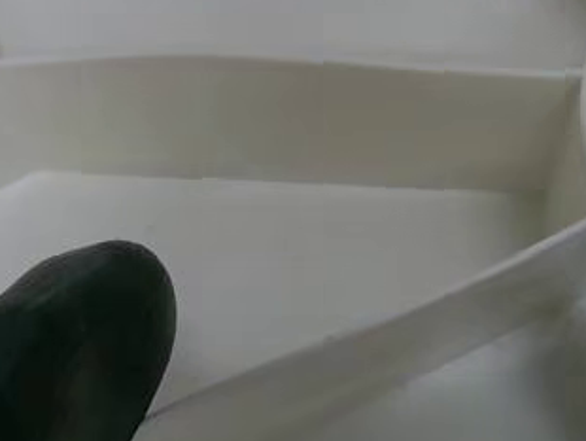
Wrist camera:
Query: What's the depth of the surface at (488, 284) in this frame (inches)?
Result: Maybe 4.1 inches.
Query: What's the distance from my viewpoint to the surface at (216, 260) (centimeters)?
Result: That's 12.4 centimeters.
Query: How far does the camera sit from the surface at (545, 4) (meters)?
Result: It's about 0.137 meters away.
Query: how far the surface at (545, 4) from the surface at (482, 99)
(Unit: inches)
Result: They're about 1.1 inches apart.
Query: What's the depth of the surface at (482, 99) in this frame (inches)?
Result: About 4.9 inches.
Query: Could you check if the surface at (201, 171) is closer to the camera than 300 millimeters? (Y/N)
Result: Y
